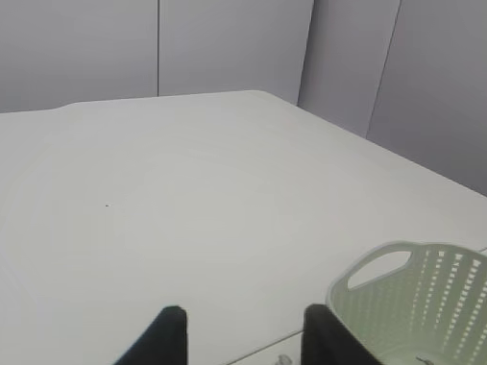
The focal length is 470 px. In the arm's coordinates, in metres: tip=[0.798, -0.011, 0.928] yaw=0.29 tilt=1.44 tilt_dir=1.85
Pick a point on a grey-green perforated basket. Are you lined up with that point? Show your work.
Grey-green perforated basket: pixel (452, 319)
Going straight down, the gripper lands: below the image
Offset right in the image ≈ 0.177 m
Offset up in the image ≈ 0.188 m
Image right, in the arm's axes = (cos(yaw), sin(yaw)) = (cos(0.29), sin(0.29)) = (0.958, 0.286)
Image up, in the arm's axes = (-sin(yaw), cos(yaw)) = (-0.286, 0.958)
Move = offset right * image right + offset up * image up = 0.177 * (0.958, 0.286) + 0.188 * (-0.286, 0.958) = (0.116, 0.231) m
Target = tip + move = (0.798, -0.011) + (0.116, 0.231) = (0.914, 0.220) m
Length of the move = sqrt(0.116^2 + 0.231^2) = 0.258 m
Lined up (within 0.02 m)? 0.258 >= 0.02, so no
